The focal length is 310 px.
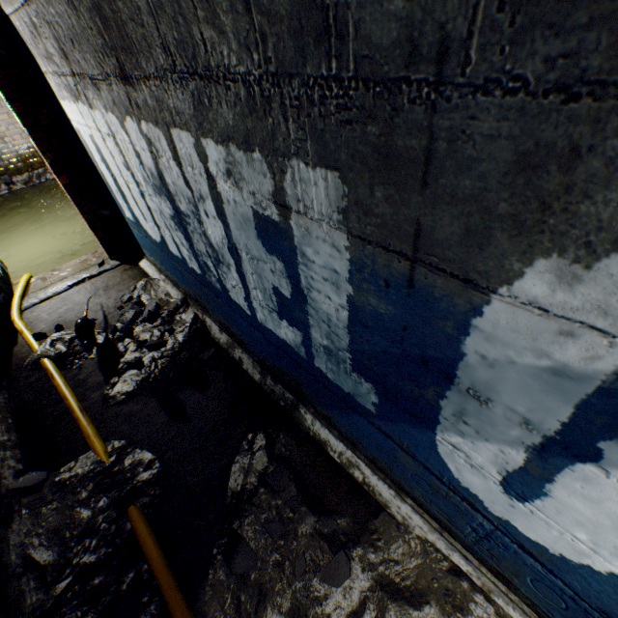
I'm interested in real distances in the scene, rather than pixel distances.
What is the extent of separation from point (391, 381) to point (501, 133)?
833 millimetres

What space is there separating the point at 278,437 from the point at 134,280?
106 inches

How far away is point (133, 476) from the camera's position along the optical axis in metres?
1.96

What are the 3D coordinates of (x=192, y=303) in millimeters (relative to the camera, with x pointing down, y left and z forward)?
(-52, 1134, 3012)

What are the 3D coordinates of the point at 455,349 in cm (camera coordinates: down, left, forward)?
(10, -38, 80)

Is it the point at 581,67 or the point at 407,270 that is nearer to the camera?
the point at 581,67

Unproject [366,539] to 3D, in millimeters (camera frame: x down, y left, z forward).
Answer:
(1207, -301, 1620)

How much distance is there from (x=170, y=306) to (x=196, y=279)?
0.78m

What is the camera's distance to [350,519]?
171cm

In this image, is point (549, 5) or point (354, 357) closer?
point (549, 5)

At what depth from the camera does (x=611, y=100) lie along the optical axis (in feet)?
1.24

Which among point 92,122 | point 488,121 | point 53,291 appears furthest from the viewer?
point 53,291

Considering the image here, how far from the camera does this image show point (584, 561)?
0.87m

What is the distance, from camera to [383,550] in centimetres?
158

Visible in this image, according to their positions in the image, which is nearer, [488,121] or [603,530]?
[488,121]

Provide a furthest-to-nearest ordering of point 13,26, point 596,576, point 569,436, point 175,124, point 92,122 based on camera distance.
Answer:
point 13,26 → point 92,122 → point 175,124 → point 596,576 → point 569,436

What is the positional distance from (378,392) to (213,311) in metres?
1.79

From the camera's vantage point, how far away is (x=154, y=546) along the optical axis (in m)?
1.67

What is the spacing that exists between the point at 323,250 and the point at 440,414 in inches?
25.7

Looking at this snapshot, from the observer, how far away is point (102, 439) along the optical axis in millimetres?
2182

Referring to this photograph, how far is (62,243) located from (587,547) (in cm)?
722

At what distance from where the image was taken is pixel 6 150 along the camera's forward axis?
6207 millimetres

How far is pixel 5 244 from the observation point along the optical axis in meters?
5.74
